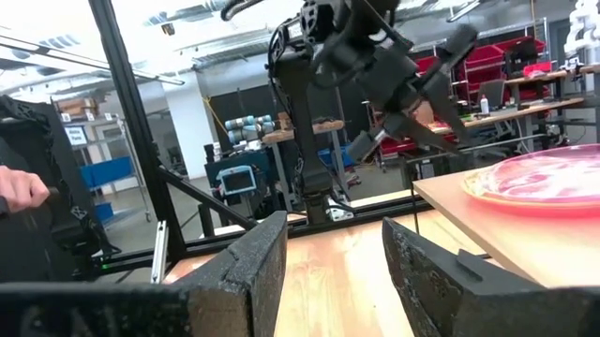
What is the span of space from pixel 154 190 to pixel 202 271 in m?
0.712

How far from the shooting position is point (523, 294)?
4.5cm

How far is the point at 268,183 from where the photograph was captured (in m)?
2.863

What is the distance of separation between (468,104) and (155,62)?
4294mm

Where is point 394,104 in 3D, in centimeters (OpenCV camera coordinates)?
(10.2, -7.2, 33.1)

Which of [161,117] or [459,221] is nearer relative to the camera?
[459,221]

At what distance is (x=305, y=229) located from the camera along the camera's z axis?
71.7 cm

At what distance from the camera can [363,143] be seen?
351 mm

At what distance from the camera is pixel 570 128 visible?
10.726 feet

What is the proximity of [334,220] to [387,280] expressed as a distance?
25.5 cm

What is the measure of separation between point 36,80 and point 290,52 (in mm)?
5073

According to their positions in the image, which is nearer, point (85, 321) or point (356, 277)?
point (85, 321)

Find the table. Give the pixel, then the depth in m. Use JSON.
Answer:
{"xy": [333, 272], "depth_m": 0.531}

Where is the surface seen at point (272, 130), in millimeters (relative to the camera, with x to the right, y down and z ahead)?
(-298, -409, 3130)

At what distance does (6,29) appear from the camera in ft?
10.939

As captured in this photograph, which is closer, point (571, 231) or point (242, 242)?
point (242, 242)

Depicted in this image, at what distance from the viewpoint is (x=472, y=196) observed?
321mm

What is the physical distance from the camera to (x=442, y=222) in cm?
62.7
